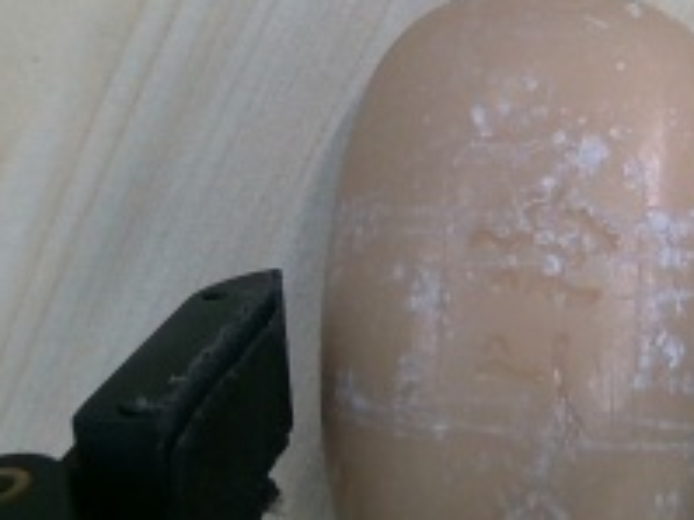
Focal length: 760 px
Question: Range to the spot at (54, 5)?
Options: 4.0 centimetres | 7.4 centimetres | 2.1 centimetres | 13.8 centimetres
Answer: 13.8 centimetres

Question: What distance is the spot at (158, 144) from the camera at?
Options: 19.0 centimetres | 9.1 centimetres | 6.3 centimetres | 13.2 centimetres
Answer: 13.2 centimetres

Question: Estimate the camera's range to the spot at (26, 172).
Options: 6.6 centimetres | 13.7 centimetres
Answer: 13.7 centimetres

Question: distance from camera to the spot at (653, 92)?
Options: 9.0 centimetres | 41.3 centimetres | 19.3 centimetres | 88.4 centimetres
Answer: 9.0 centimetres

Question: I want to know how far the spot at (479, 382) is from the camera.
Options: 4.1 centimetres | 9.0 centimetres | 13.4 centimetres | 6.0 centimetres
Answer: 9.0 centimetres

